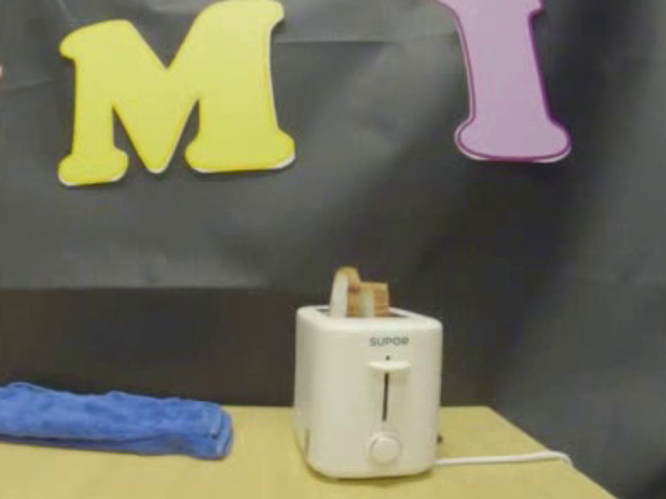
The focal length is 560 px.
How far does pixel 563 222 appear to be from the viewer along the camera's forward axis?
667mm

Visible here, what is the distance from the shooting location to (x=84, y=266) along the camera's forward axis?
724 millimetres

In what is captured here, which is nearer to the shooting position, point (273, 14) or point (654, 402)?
point (654, 402)

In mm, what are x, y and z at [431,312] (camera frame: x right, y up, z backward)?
(131, -89, -705)

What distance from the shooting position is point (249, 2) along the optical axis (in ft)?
2.460

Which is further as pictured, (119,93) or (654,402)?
(119,93)

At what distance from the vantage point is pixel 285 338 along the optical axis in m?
0.708

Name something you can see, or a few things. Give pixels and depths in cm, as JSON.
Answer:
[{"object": "folded blue cloth", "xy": [88, 419], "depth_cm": 55.2}, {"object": "white toaster", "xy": [368, 393], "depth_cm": 46.6}]

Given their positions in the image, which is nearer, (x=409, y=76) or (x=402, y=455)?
(x=402, y=455)

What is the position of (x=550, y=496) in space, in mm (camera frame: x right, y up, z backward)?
(210, -234, -420)

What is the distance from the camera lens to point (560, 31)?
0.652 m

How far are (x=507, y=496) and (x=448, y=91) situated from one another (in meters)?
0.533

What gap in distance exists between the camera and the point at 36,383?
0.709 meters

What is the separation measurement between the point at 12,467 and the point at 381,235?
52.9 cm

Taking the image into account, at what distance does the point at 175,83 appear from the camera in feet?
2.463

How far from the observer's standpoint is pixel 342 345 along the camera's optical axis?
1.548ft

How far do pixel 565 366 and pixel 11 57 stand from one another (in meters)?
1.026
